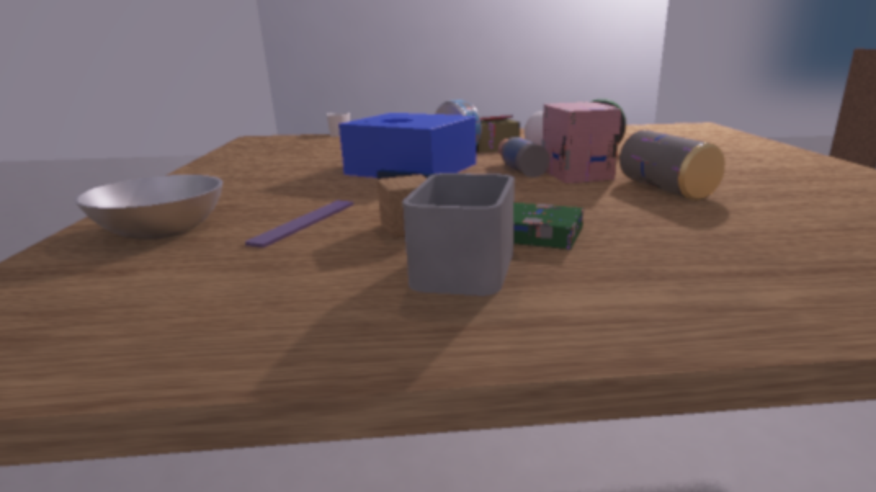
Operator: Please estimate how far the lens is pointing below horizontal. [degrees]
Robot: 20 deg
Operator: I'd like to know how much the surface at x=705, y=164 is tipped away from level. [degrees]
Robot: 90 deg
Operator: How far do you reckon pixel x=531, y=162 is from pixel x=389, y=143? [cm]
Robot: 19 centimeters
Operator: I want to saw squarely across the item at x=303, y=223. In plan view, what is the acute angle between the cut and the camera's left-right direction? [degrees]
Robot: 26 deg
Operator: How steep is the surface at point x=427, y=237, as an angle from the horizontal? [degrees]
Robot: 90 deg
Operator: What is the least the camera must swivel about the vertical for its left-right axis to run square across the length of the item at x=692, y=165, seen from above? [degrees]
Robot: 17 deg
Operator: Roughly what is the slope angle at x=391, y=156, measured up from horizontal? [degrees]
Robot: 90 deg
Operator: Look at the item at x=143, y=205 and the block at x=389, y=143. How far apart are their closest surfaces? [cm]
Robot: 21 centimeters
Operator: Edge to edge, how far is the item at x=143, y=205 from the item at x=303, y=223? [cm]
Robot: 6 centimeters
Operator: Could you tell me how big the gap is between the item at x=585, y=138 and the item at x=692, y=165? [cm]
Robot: 1 centimeter
